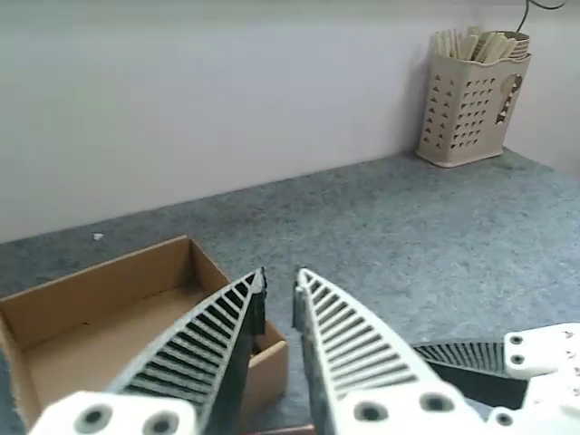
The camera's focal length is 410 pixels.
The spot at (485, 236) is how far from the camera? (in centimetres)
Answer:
48.3 cm.
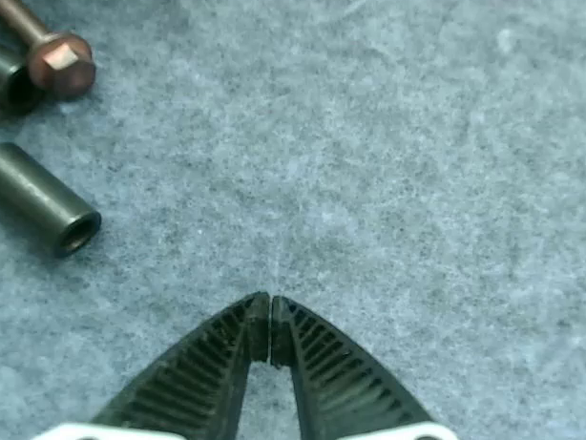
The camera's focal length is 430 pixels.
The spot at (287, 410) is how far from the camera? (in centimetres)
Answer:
13.2 cm.
